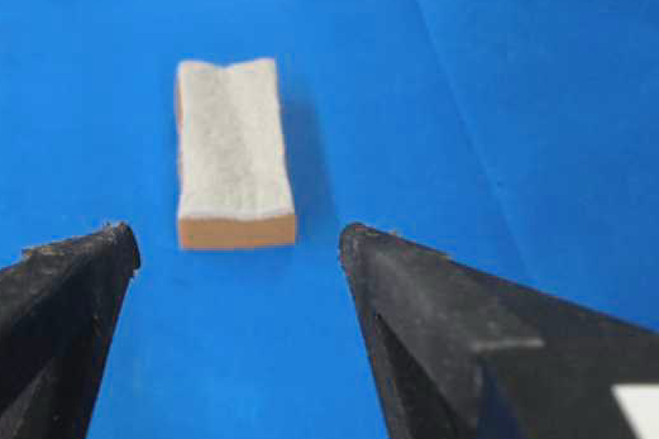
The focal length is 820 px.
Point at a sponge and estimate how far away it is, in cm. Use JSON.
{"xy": [235, 204], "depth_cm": 39.3}
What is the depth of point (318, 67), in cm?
48.5
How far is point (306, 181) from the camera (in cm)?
43.2
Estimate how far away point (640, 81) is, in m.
0.482
